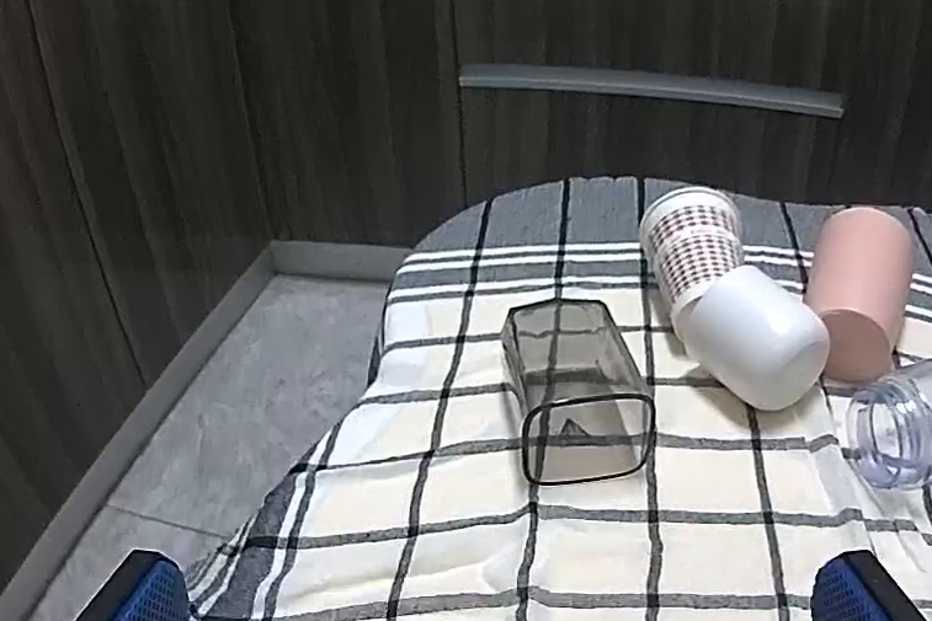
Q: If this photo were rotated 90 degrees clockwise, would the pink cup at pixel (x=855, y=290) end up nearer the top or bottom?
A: bottom
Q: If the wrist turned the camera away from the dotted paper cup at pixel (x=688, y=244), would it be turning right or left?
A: left
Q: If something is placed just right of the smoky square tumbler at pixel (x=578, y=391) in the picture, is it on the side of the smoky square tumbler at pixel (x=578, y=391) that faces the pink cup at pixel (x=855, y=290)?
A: yes
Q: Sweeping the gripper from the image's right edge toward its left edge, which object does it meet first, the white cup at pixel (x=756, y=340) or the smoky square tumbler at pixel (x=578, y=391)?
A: the white cup
